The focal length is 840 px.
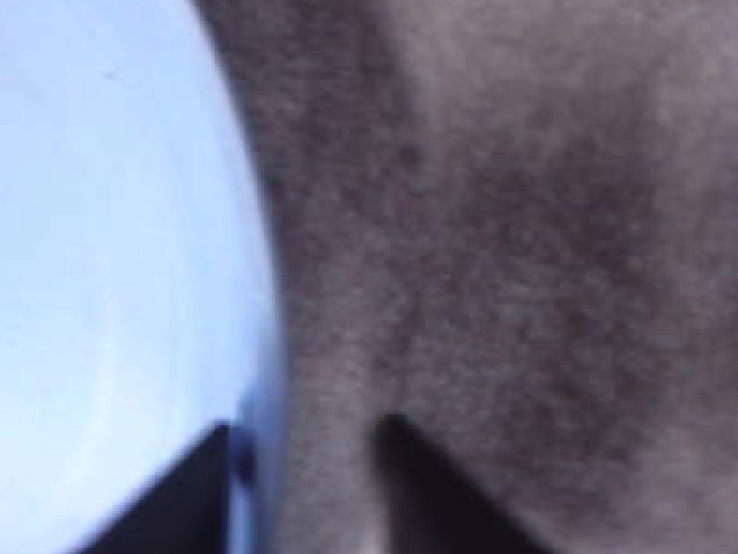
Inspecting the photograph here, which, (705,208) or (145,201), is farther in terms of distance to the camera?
(145,201)

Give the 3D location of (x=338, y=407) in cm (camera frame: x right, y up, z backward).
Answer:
(-0.5, -2.0, -12.9)

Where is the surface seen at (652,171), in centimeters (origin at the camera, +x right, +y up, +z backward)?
(3.5, 1.3, -10.6)

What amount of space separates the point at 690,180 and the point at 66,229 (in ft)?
0.302

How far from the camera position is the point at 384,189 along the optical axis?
11.9 centimetres

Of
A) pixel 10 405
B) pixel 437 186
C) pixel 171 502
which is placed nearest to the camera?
pixel 171 502

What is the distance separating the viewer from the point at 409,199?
118 millimetres

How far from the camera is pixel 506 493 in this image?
122 millimetres

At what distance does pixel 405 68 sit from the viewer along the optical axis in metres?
0.114

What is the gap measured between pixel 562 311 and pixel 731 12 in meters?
0.041

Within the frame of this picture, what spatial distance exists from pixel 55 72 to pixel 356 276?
58 mm

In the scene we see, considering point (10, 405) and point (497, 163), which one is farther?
point (10, 405)

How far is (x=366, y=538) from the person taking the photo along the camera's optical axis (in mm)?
132

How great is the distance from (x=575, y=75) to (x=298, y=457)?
0.230ft

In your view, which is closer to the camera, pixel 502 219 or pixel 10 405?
pixel 502 219

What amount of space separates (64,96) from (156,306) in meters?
0.036

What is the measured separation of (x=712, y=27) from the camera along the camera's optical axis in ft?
0.330

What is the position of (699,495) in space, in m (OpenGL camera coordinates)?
(0.042, -0.028, -0.113)

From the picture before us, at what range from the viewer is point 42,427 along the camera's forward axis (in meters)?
0.141

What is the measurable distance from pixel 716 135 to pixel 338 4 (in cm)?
5.1

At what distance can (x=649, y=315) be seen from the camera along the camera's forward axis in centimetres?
11.0

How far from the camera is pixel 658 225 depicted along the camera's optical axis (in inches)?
4.23

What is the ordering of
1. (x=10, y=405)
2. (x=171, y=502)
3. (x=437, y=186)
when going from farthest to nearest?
(x=10, y=405)
(x=437, y=186)
(x=171, y=502)
